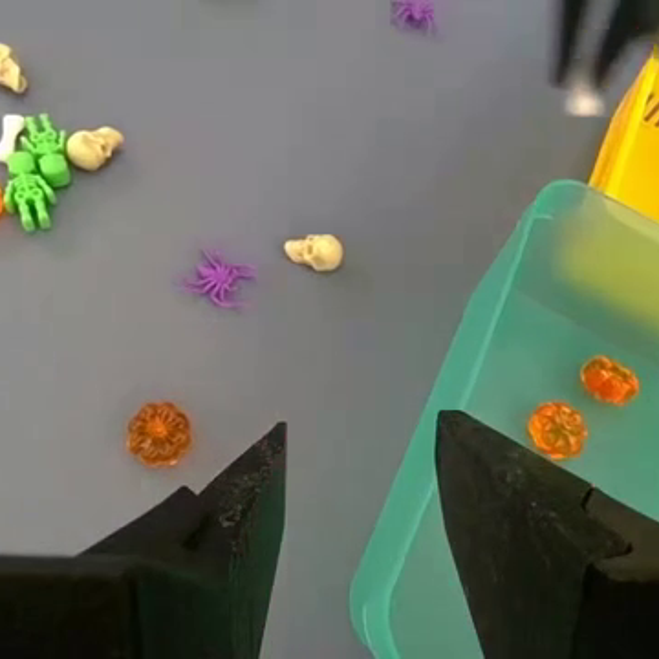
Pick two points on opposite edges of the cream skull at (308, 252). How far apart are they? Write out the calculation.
Real size: about 2.5 cm
Opposite edges: (286, 252), (343, 252)
Size in the image = 343 - 286 = 57 px
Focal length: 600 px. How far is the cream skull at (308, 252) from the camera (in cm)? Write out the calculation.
Distance = focal length * real size / size in the image = 600 * 2.5 / 57 = 26.3 cm
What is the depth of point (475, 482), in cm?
8.4
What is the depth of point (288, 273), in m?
0.263
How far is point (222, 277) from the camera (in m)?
0.251
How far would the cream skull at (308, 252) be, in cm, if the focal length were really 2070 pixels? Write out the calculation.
Distance = focal length * real size / size in the image = 2070 * 2.5 / 57 = 90.8 cm
